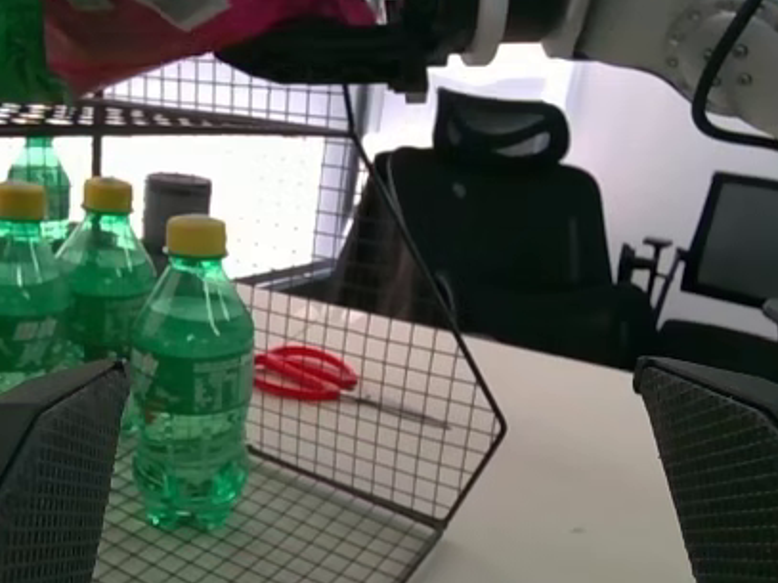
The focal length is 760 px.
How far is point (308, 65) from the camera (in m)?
0.301
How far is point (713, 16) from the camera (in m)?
0.286
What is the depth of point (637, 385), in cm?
10.5
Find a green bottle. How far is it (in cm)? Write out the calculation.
Pixel: (192, 341)
Opposite edges: (184, 523), (198, 216)
Size in pixels = √((198 - 184)² + (523 - 216)²) = 307 px
Actual size ≈ 15.8 cm
Depth = focal length × actual size / size in pixels = 760 × 15.8 / 307 = 39.1 cm
